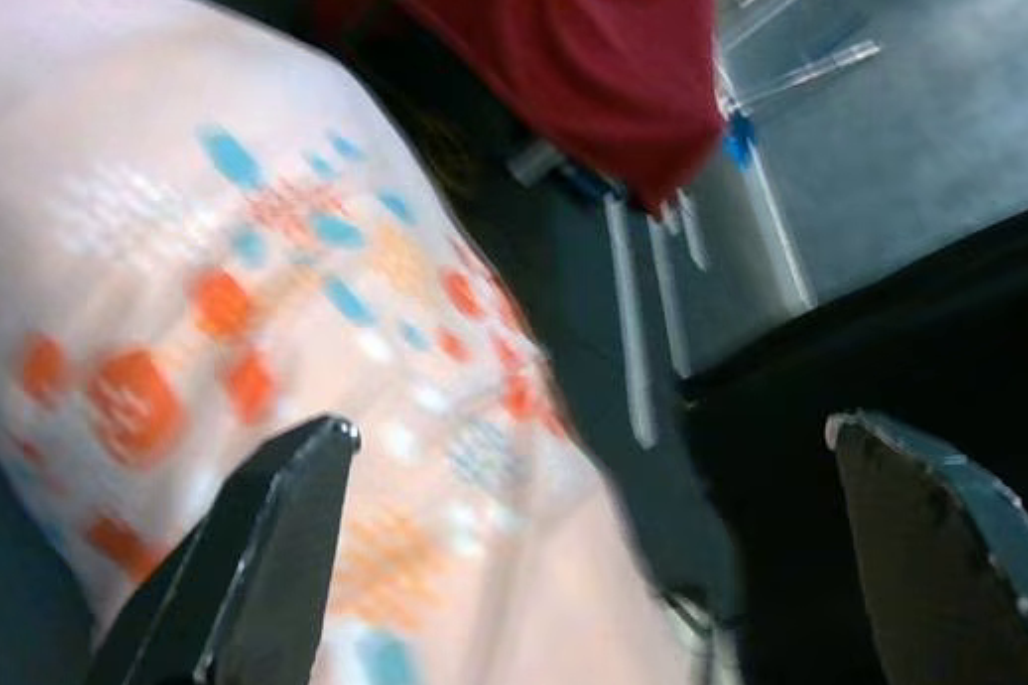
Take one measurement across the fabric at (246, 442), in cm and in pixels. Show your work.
Actual size ~ 25.7 cm
Edges: (68, 557), (499, 281)
Apparent size = sqrt((499 - 68)**2 + (557 - 281)**2) = 512 px
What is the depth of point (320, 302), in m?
0.344
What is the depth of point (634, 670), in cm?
38.8
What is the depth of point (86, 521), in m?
0.304
